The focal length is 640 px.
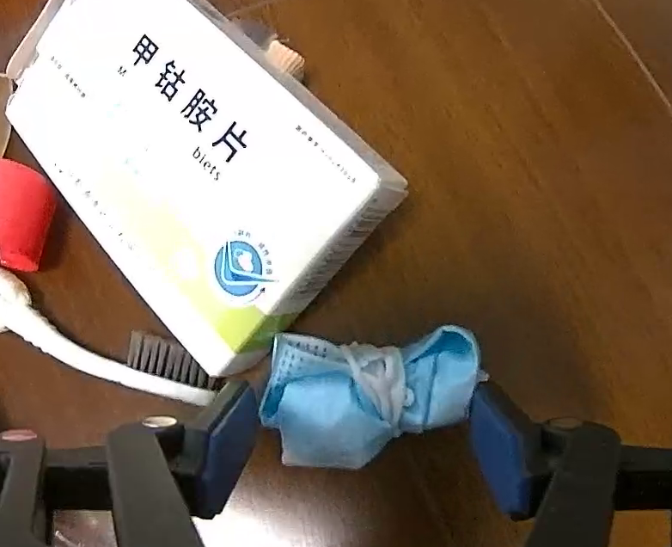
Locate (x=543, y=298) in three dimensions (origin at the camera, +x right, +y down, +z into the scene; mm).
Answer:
(59, 7, 174)

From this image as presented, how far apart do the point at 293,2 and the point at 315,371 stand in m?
0.134

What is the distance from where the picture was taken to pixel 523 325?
173 millimetres

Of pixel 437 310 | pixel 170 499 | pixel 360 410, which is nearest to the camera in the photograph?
pixel 170 499

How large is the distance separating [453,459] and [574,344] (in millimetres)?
48

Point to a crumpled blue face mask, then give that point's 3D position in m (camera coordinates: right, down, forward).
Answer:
(372, 389), at (0.008, 0.027, 0.145)

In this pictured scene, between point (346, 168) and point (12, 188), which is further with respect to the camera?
point (12, 188)

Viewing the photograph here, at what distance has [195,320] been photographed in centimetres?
16.1

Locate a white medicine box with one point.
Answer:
(200, 156)

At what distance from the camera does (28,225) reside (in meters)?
0.184

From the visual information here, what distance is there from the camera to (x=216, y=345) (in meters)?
0.160

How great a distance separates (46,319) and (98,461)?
113 mm

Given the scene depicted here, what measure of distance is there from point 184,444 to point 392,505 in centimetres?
8.8

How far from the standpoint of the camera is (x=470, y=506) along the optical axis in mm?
170

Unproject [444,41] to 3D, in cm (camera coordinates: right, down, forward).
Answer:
(3.6, -7.8, 20.1)

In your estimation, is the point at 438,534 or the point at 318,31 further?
the point at 318,31

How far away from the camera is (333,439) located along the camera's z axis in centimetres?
14.6

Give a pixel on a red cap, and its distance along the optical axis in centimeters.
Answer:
(3, 212), 17.9 centimeters

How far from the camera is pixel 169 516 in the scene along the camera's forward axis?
7.6cm

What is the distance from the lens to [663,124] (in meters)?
0.188
